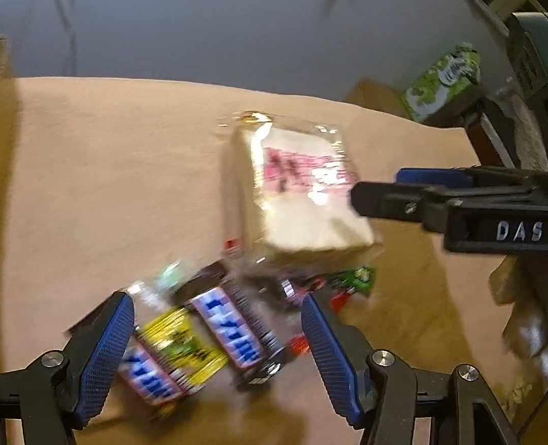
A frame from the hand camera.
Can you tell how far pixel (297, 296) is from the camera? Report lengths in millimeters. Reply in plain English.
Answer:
Depth: 187 mm.
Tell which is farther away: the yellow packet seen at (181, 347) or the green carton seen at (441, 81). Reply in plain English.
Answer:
I'd go with the green carton.
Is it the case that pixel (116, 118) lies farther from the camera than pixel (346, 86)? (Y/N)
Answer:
N
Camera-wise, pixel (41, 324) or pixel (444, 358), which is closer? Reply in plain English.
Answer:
Pixel (41, 324), I think.
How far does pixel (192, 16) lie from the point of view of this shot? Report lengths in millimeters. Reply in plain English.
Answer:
Pixel (192, 16) sits about 523 mm away.
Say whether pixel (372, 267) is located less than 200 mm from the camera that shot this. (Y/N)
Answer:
N
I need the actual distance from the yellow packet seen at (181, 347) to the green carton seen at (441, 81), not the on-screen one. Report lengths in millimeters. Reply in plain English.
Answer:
That's roughly 939 mm.
